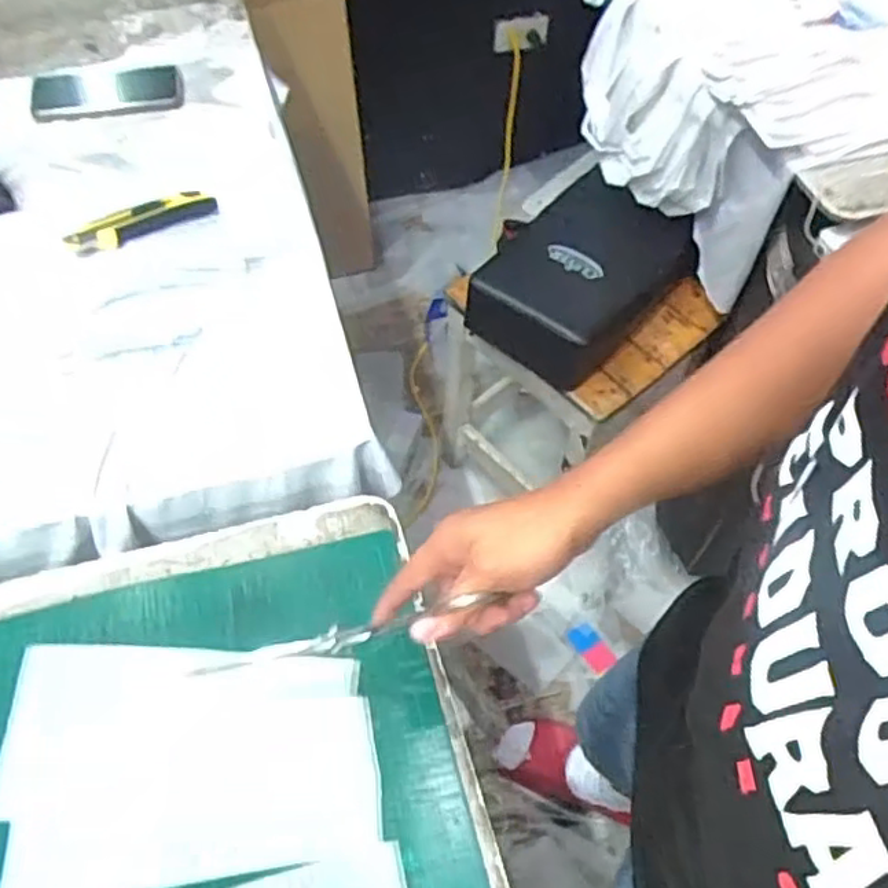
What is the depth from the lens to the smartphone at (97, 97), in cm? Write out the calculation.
Edge pixels: (30, 100), (184, 85)
Physical size across the line of sight ~ 17.9 cm
Size in pixels = sqrt((184 - 30)**2 + (100 - 85)**2) = 155 px
Focal length ~ 810 px
Distance = focal length * physical size / size in pixels = 810 * 17.9 / 155 = 93.5 cm
